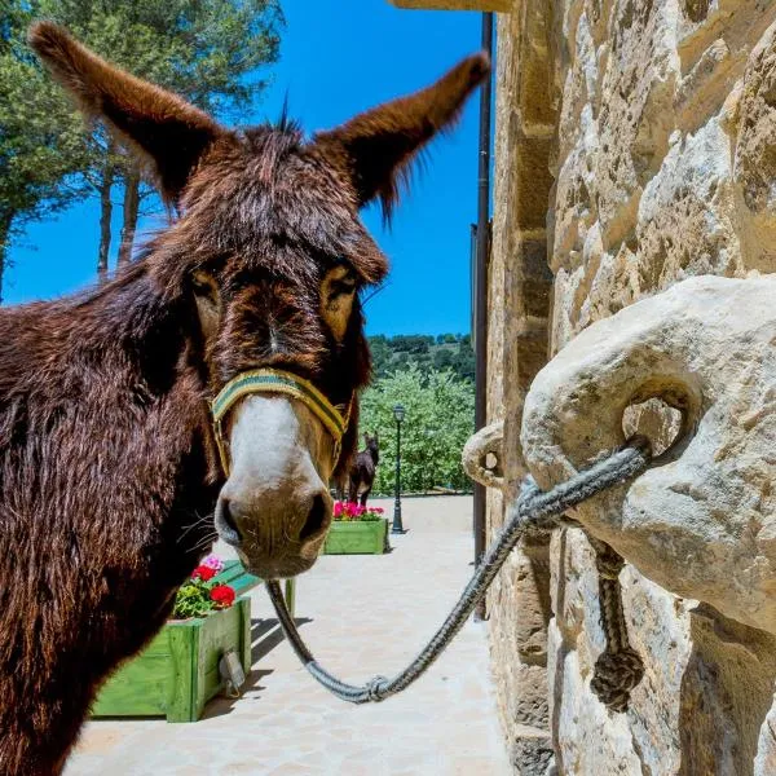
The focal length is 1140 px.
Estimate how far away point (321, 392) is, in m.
2.133
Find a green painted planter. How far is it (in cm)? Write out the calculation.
Location: (179, 668)
Endpoints: (92, 715), (250, 618)
Size in the image = sqrt((250 - 92)^2 + (715 - 618)^2) = 185 px
Real size ≈ 72.9 cm
Distance = focal length * real size / size in the image = 1140 * 72.9 / 185 = 449.2 cm
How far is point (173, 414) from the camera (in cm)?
231.8
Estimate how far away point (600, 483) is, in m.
1.372
